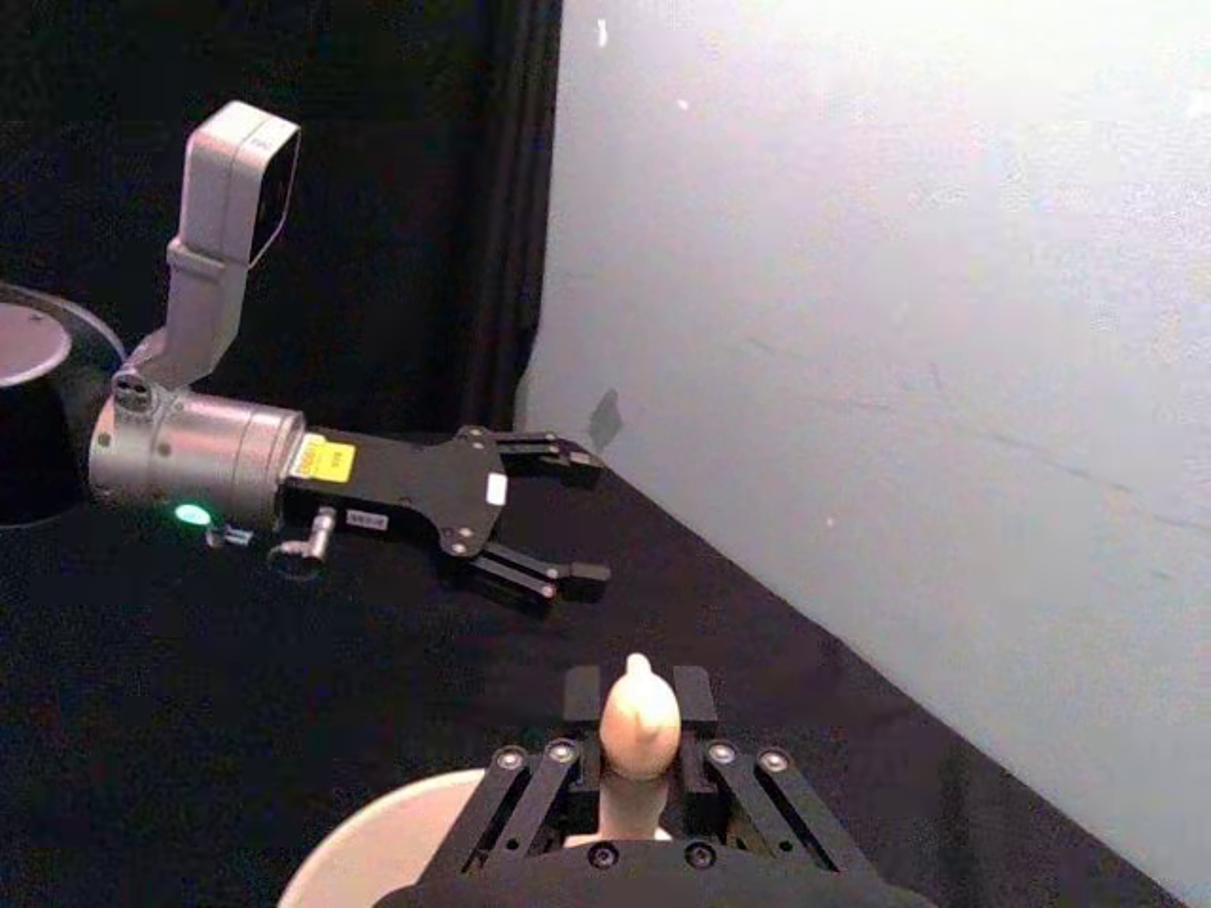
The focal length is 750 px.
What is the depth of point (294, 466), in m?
0.329
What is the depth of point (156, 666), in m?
0.394
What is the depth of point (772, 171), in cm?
59.1
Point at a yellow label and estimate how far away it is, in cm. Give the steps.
Pixel: (326, 462)
Edges: (300, 453), (353, 467)
Size in pixels = √((353 - 300)² + (467 - 453)²) = 55 px
Actual size ≈ 2.4 cm
Distance from the camera = focal length · actual size / size in pixels = 750 · 2.4 / 55 = 32.7 cm
